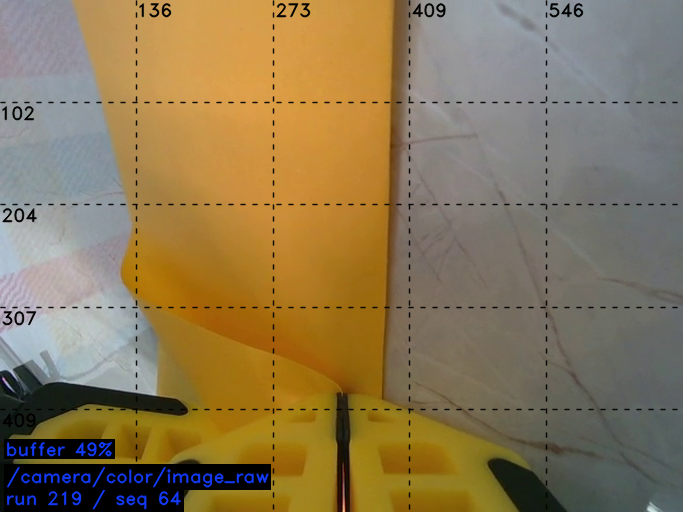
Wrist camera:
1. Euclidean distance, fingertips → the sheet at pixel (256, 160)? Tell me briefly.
Around 5.8 centimeters to the sheet at pixel (256, 160).
